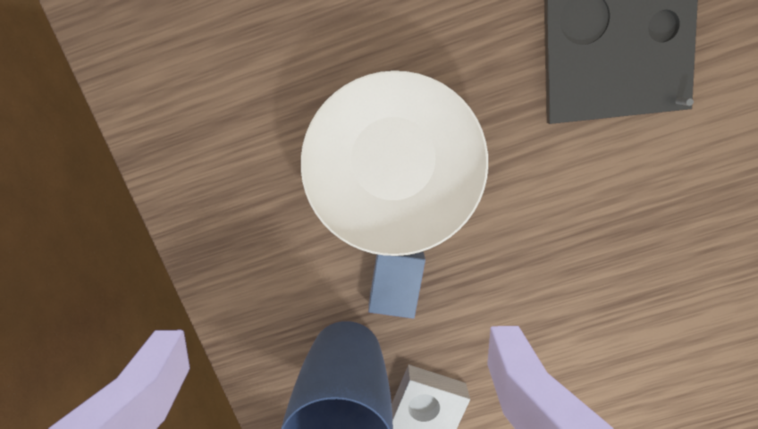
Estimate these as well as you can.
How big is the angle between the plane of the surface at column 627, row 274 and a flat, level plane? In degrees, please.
0

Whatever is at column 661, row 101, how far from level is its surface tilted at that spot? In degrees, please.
0

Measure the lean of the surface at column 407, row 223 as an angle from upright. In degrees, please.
55

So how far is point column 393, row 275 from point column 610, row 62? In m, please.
0.26

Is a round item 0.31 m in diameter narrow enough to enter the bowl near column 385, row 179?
No

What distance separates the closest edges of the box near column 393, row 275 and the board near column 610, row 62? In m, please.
0.16

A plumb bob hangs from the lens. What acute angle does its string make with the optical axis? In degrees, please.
16

